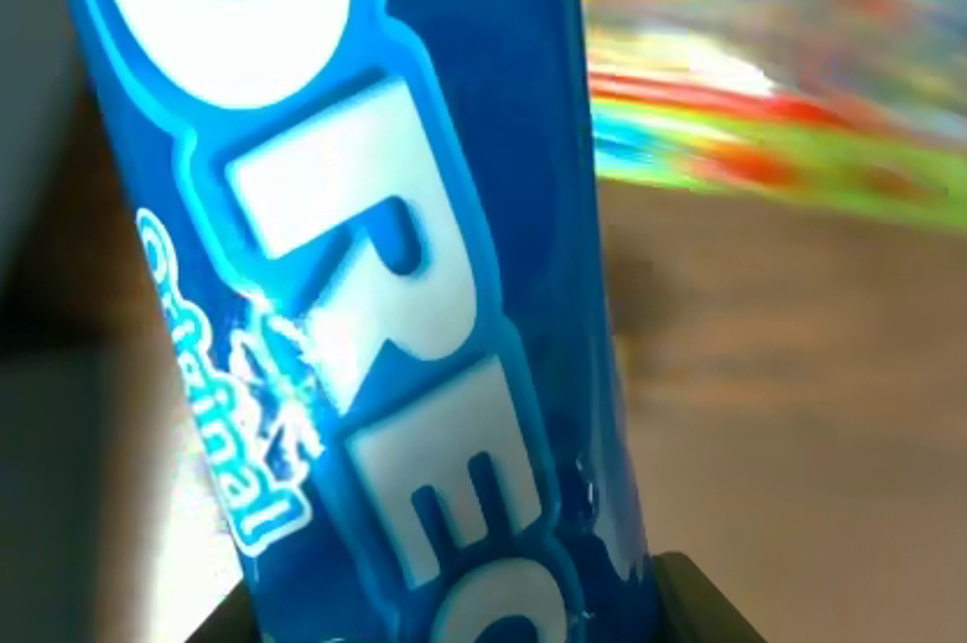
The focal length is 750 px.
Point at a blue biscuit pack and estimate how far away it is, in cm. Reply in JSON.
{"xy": [336, 68], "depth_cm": 5.9}
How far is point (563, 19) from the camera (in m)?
0.063
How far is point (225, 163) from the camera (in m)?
0.061
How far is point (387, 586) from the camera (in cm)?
6.6
